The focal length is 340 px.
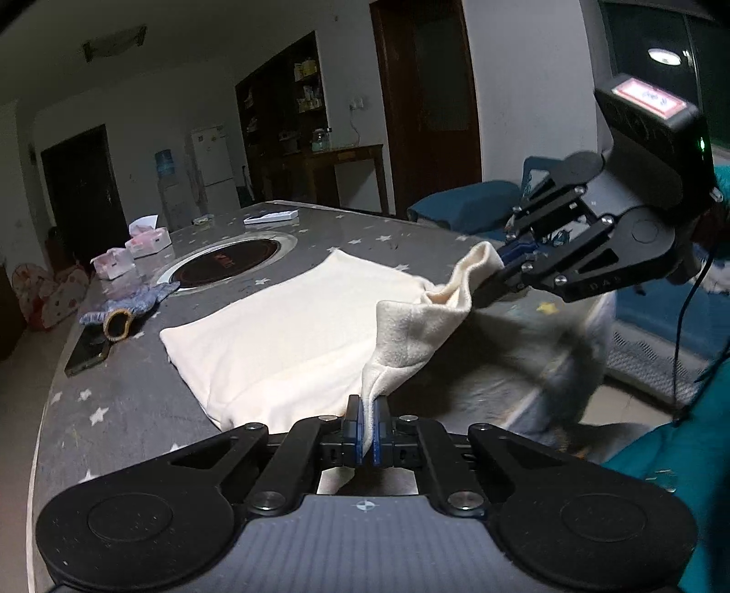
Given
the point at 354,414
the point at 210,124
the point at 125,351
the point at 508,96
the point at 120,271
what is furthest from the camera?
the point at 210,124

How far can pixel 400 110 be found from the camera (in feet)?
7.471

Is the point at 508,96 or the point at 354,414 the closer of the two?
the point at 354,414

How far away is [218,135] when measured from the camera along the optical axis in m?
3.838

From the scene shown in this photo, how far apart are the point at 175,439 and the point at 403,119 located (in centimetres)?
272.0

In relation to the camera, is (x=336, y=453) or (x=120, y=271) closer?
(x=336, y=453)

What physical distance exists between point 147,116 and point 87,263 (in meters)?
2.221

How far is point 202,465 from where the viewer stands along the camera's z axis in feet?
0.242

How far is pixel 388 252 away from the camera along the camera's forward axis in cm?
52.6

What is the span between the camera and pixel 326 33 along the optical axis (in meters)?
2.297

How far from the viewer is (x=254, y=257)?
61.4 cm

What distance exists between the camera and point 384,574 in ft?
0.139

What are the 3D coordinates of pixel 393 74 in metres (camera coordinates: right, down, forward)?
(0.204, -1.908, 2.114)

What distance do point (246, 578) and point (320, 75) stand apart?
142.63 inches

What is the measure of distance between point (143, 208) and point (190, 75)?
211.9 cm

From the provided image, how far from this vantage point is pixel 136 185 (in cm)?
367.8

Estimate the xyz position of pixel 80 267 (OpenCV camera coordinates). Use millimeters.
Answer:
(-2931, -542, 2513)
